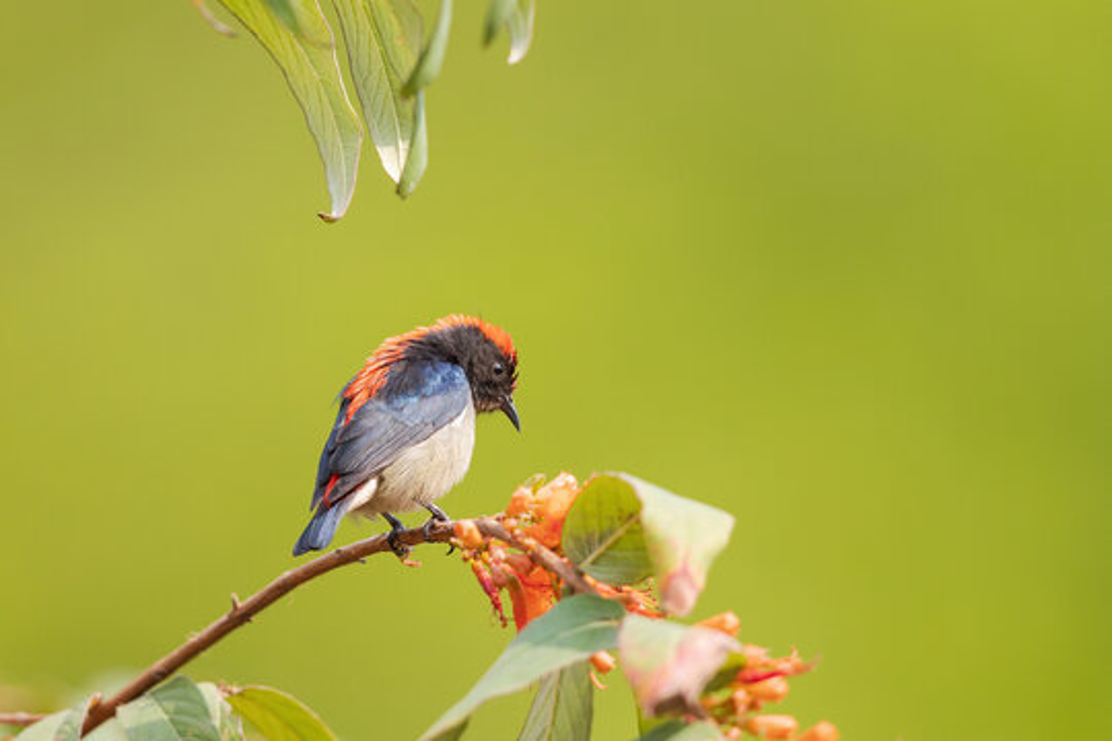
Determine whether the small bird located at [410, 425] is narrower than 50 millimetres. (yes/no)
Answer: yes
